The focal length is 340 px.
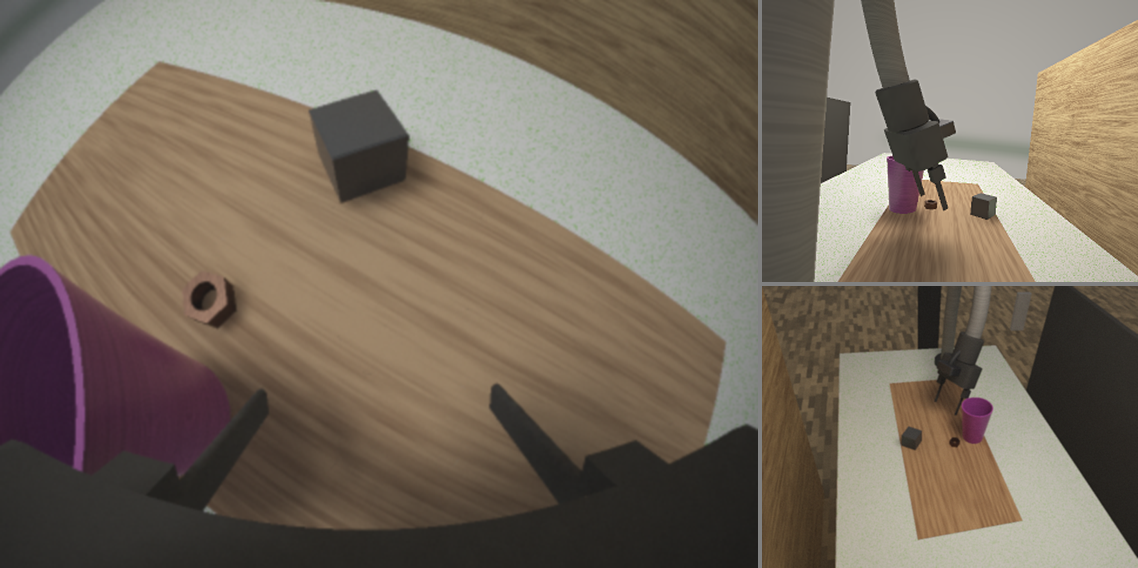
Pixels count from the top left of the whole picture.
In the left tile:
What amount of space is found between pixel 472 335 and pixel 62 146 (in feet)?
1.367

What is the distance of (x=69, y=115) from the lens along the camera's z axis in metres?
0.245

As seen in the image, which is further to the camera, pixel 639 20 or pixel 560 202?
pixel 639 20

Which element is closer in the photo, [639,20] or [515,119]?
[515,119]

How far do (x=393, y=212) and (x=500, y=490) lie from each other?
160 mm

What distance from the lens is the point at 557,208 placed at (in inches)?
7.66

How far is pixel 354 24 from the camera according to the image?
266 mm

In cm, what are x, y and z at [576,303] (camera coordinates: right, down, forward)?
(11.2, 1.3, 17.2)

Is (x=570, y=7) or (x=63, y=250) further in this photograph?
(x=570, y=7)

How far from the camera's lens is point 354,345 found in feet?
0.547

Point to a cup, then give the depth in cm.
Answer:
[108, 373], 6.4 cm

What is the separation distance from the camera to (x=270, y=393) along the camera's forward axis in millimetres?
158

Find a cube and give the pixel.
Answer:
(360, 145)

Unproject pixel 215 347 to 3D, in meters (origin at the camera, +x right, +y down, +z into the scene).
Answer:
(-0.086, 0.034, 0.166)

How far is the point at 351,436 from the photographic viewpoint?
0.152 m

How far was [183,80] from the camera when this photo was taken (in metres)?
0.243

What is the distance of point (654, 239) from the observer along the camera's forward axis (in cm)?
18.8

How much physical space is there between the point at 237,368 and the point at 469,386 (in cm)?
11.7

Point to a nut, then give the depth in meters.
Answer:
(201, 291), 0.169 meters

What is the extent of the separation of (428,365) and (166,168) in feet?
0.723
